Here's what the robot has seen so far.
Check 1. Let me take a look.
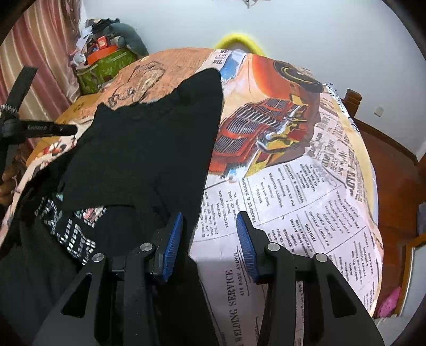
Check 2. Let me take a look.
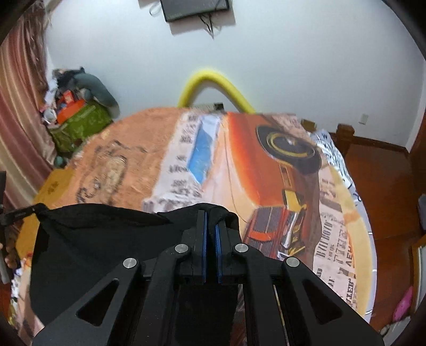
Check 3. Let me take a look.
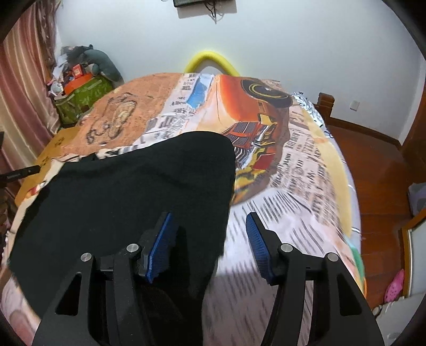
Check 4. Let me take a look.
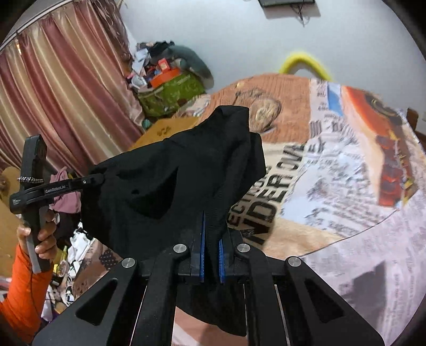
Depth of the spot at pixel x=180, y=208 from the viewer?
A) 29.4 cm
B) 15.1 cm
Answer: B
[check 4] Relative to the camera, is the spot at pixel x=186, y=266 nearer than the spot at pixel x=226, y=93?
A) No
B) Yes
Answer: B
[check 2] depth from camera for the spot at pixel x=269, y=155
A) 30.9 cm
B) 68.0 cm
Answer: A
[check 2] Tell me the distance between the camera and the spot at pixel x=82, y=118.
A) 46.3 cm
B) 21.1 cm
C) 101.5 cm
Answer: C
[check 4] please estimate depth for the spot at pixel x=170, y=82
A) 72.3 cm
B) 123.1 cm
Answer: B
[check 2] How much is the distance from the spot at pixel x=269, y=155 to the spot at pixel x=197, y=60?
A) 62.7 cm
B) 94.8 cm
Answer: B
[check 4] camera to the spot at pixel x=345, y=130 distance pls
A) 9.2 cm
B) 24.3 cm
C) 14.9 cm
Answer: B
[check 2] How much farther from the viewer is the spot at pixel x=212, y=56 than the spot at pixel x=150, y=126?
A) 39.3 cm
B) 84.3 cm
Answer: A
